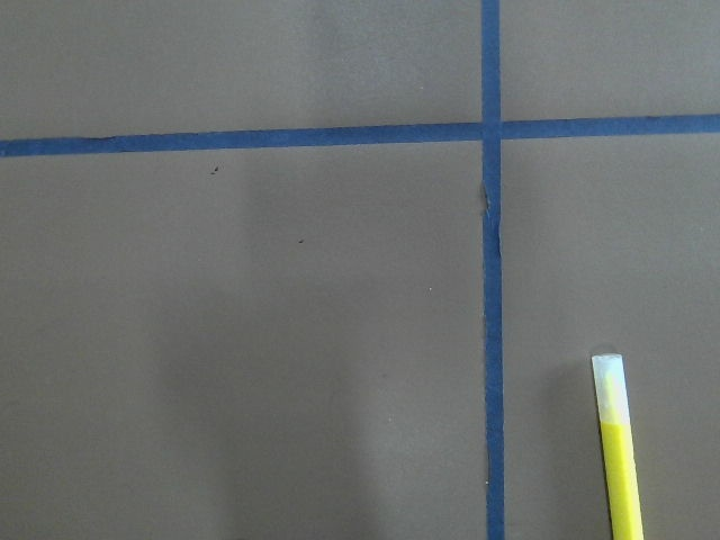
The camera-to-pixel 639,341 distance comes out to 0.293 meters.
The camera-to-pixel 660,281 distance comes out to 0.292 meters.
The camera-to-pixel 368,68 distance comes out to 0.298 meters.
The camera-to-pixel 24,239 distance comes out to 0.310 meters.
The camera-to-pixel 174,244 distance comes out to 0.306 meters.
